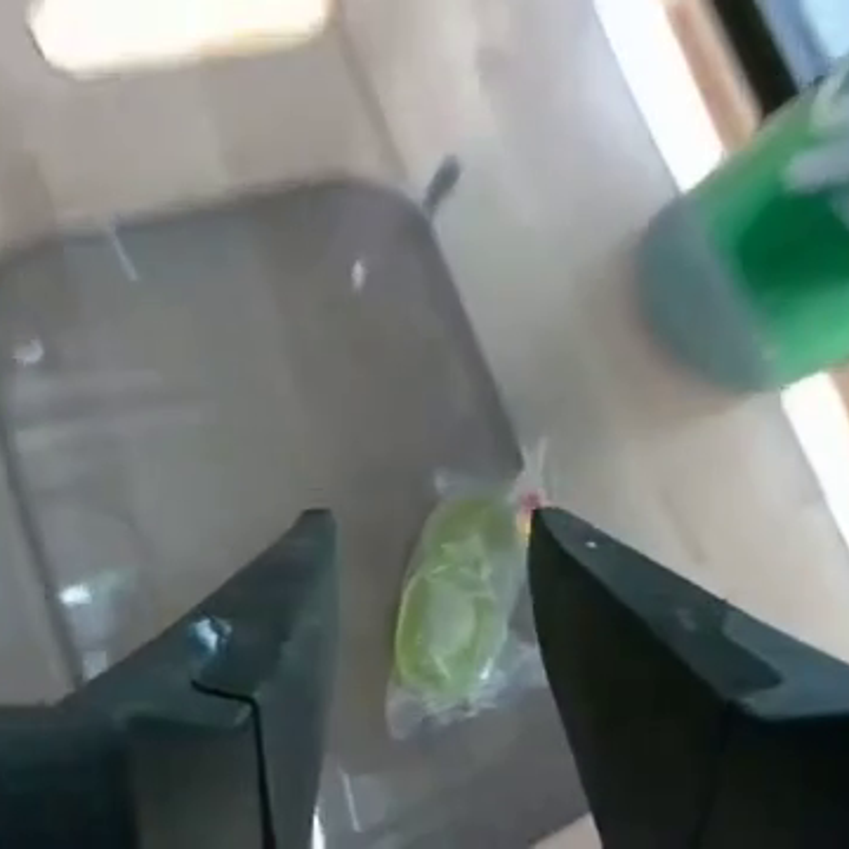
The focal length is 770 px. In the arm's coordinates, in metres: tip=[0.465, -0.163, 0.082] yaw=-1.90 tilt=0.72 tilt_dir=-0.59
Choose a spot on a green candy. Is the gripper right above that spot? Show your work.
Green candy: at (453, 607)
Spot straight below the gripper: (348, 601)
Gap right in the image ≈ 0.022 m
Gap up in the image ≈ -0.002 m
Image right, in the arm's axes = (cos(yaw), sin(yaw)) = (cos(-1.90), sin(-1.90)) = (-0.323, -0.946)
Image up, in the arm's axes = (-sin(yaw), cos(yaw)) = (0.946, -0.323)
Move = gap right × image right + gap up × image up = 0.022 × (-0.323, -0.946) + (-0.002) × (0.946, -0.323) = (-0.009, -0.020) m
Target = tip + move = (0.465, -0.163) + (-0.009, -0.020) = (0.456, -0.183) m
Distance to move = √((-0.009)² + (-0.020)²) = 0.022 m
Lined up (within 0.02 m)? 0.022 ≥ 0.02, so no
